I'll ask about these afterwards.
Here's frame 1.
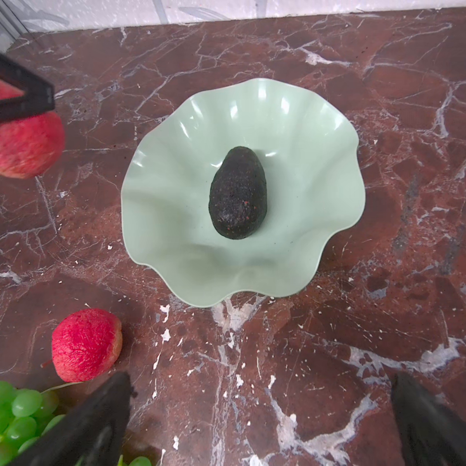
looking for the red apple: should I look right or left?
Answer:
left
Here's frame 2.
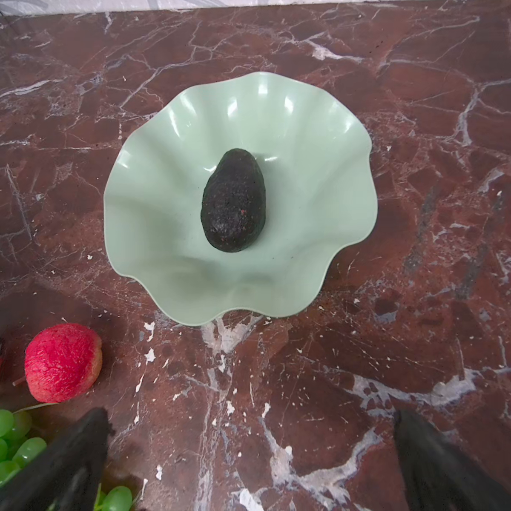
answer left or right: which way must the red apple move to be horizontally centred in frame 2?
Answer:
right
